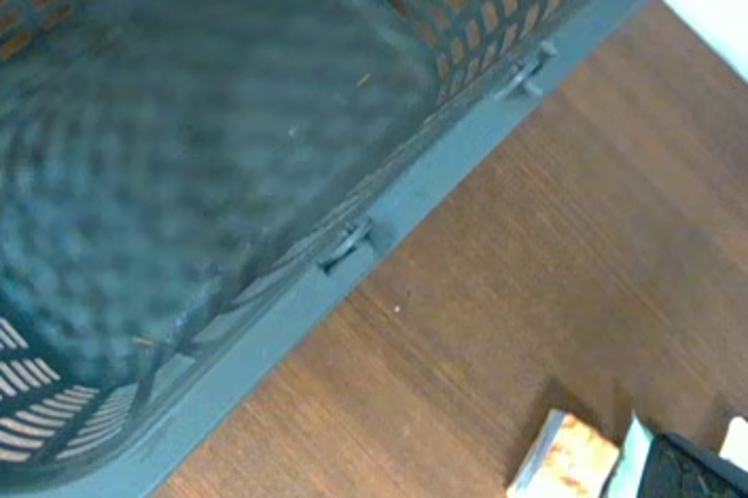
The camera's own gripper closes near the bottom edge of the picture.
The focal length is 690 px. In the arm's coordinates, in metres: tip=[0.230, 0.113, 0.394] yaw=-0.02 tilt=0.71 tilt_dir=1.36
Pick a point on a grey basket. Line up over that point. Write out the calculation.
Grey basket: at (5, 268)
Where the gripper would land: (211, 419)
Gap right in the picture ≈ -0.143 m
Gap up in the picture ≈ 0.098 m
Picture right, in the arm's axes = (cos(yaw), sin(yaw)) = (cos(-0.02), sin(-0.02)) = (1.000, -0.020)
Picture up, in the arm's axes = (-sin(yaw), cos(yaw)) = (0.020, 1.000)
Move = gap right * picture right + gap up * picture up = -0.143 * (1.000, -0.020) + 0.098 * (0.020, 1.000) = (-0.141, 0.101) m
Goal = tip + move = (0.230, 0.113) + (-0.141, 0.101) = (0.089, 0.214) m
Distance to move = sqrt((-0.141)^2 + 0.101^2) = 0.173 m
Lined up already (within 0.02 m)? 0.173 >= 0.02, so no
